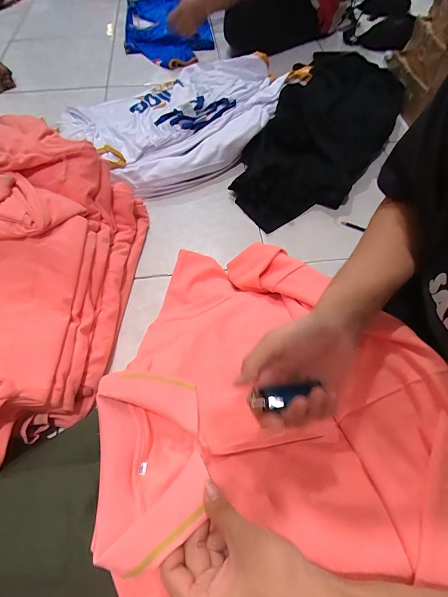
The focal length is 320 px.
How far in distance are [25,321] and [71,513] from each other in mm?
268

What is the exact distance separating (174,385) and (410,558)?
11.13 inches

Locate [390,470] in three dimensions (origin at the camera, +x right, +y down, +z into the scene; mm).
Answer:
(173, 179, 334)

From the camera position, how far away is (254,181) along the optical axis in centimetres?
75.0

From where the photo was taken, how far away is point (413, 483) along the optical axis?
0.32 meters

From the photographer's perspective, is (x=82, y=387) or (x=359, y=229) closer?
(x=82, y=387)

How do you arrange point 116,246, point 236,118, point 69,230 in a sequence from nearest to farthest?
1. point 69,230
2. point 116,246
3. point 236,118

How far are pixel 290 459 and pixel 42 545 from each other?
0.916ft

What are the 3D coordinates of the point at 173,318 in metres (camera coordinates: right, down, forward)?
(-0.082, 0.033, 0.517)

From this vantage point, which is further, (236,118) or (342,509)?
(236,118)

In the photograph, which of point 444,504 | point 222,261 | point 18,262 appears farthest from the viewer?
point 222,261

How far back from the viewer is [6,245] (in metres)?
0.48

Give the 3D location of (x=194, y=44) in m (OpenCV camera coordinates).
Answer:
(-0.116, -0.992, 1.253)

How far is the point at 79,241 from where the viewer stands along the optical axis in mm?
555

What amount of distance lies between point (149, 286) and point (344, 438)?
1.473ft

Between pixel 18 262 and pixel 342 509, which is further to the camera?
pixel 18 262

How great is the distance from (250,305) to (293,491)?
0.825 feet

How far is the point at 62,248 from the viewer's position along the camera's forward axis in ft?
1.73

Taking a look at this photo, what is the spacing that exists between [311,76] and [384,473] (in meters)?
1.05

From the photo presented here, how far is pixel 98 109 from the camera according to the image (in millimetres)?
912

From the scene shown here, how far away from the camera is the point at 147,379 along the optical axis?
1.248 ft

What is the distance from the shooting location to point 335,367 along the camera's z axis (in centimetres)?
32.6

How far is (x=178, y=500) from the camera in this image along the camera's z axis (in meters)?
0.30
